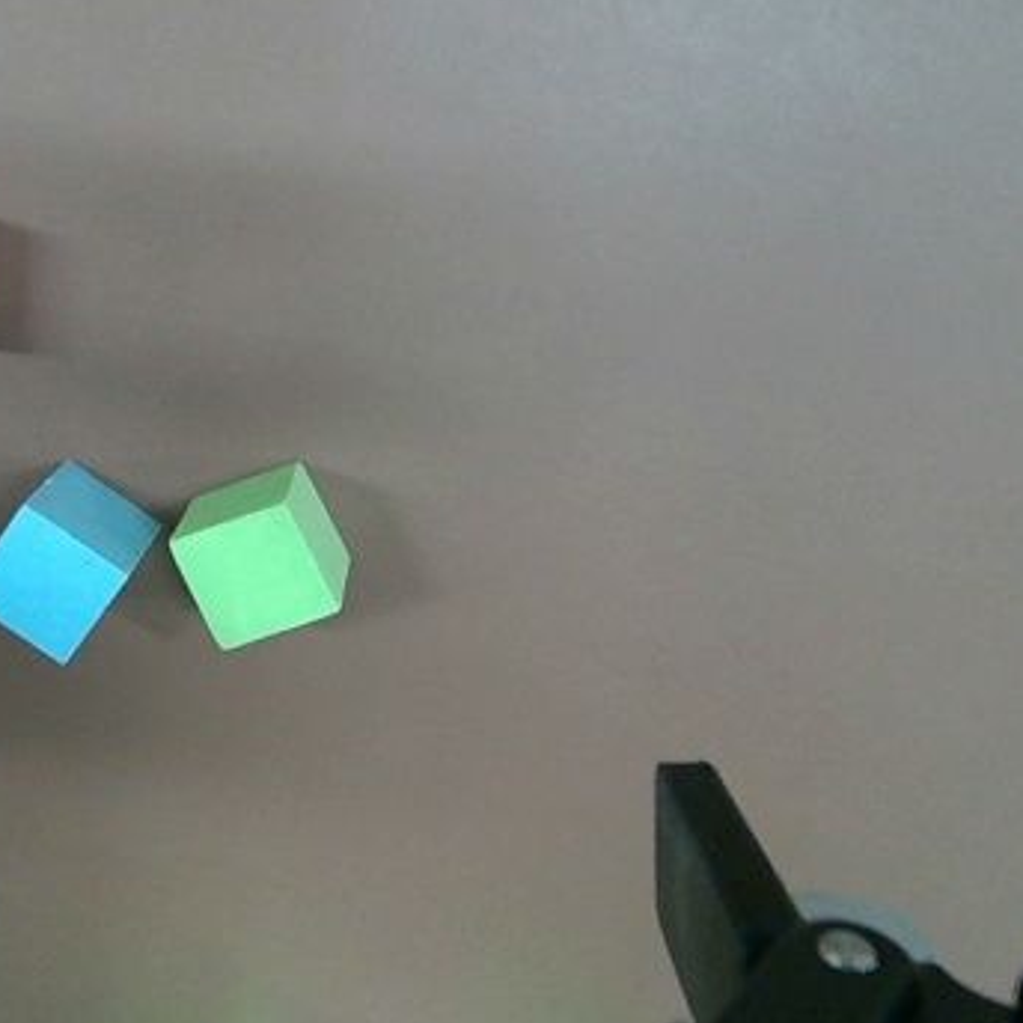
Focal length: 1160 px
- Keeping the green cube at column 260, row 551 where it is, which way must the light blue cube at column 75, row 542 be moved to reach it, right or left?
- right
- Can you confirm whether the light blue cube at column 75, row 542 is wider than 0.026 metres? Reply YES or NO.
- YES
